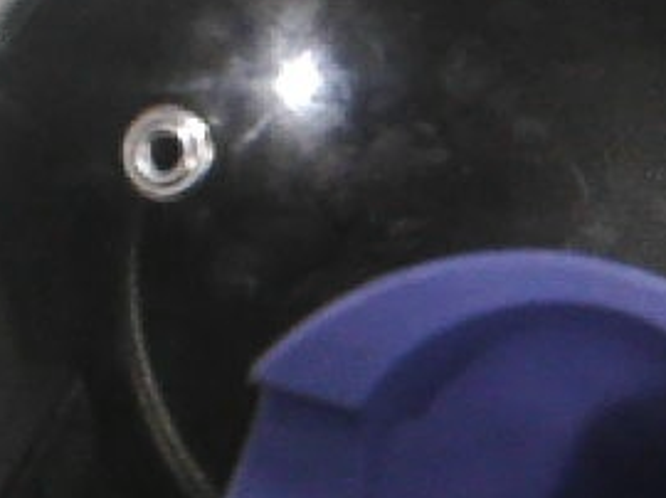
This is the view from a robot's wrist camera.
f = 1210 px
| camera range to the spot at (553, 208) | 226 mm. |
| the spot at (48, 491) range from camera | 101 mm. |
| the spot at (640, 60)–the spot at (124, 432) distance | 119 mm. |
